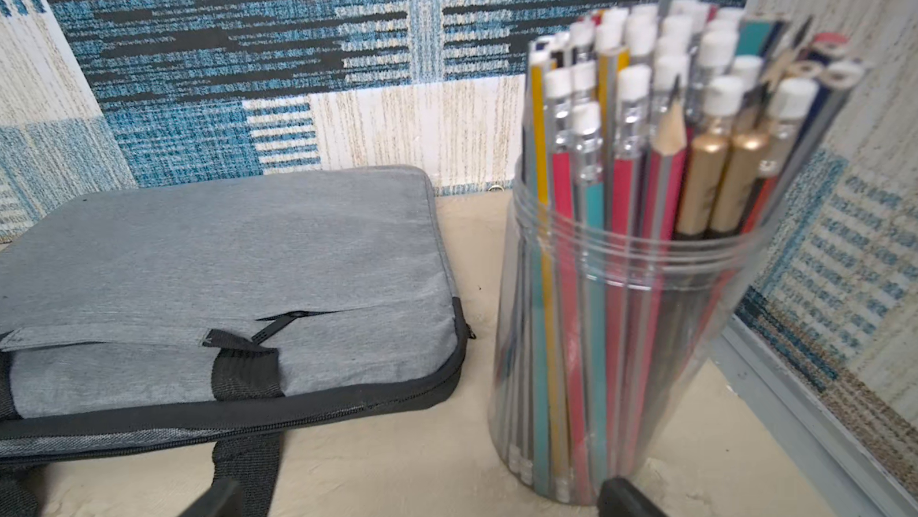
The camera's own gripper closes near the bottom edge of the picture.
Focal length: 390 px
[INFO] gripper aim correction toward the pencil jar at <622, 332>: 6.7 cm to the right / 1.6 cm up
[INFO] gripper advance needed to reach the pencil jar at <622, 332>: 5.0 cm
